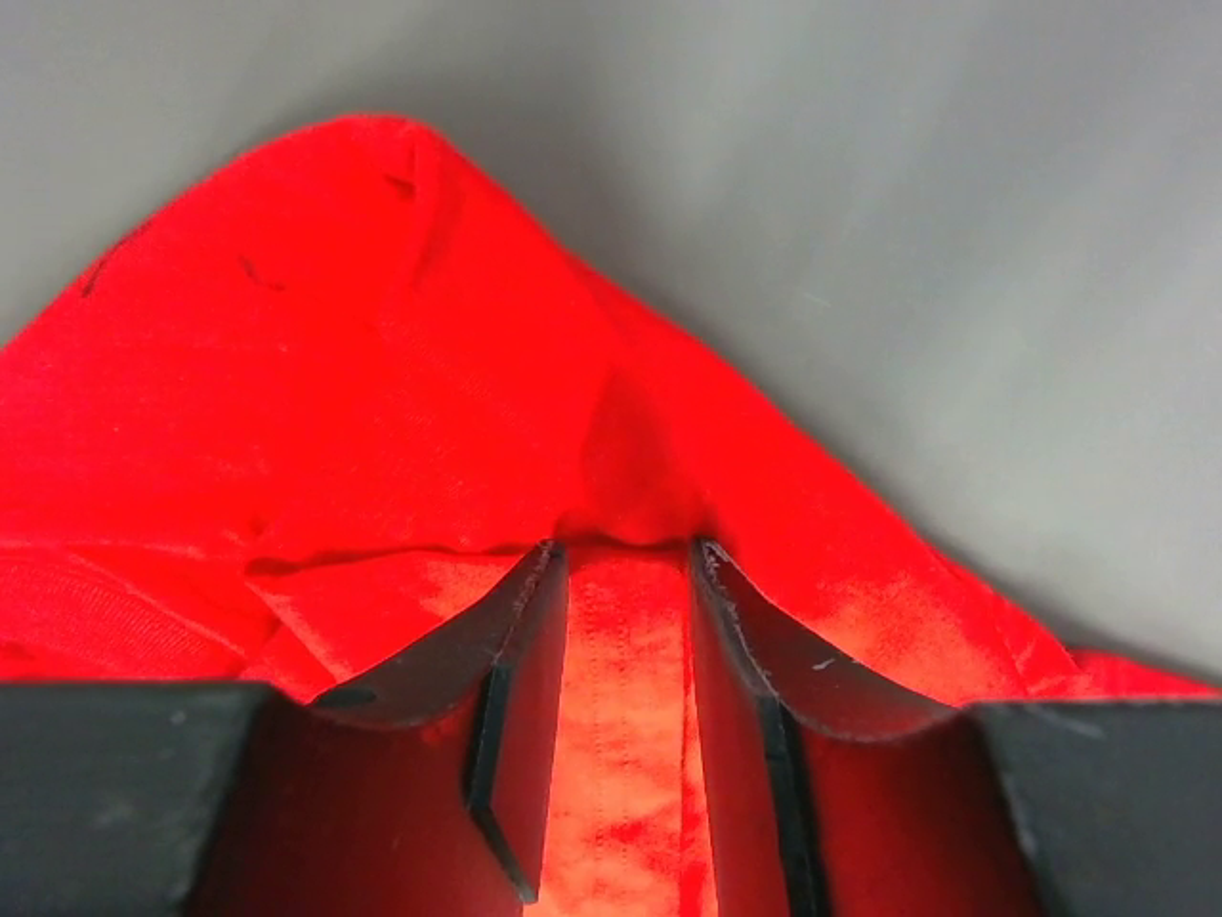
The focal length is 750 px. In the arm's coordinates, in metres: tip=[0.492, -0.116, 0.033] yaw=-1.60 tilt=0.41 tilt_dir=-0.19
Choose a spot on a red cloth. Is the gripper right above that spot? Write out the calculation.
Red cloth: pixel (294, 421)
Going straight down, the gripper lands at: (625, 552)
Offset right in the picture ≈ -0.062 m
Offset up in the picture ≈ 0.028 m
Picture right, in the arm's axes = (cos(yaw), sin(yaw)) = (cos(-1.60), sin(-1.60)) = (-0.029, -1.000)
Picture up, in the arm's axes = (-sin(yaw), cos(yaw)) = (1.000, -0.029)
Move = offset right * picture right + offset up * picture up = -0.062 * (-0.029, -1.000) + 0.028 * (1.000, -0.029) = (0.030, 0.061) m
Target = tip + move = (0.492, -0.116) + (0.030, 0.061) = (0.522, -0.055) m
Length of the move = sqrt(0.030^2 + 0.061^2) = 0.068 m
Lined up (within 0.02 m)? 0.068 >= 0.02, so no
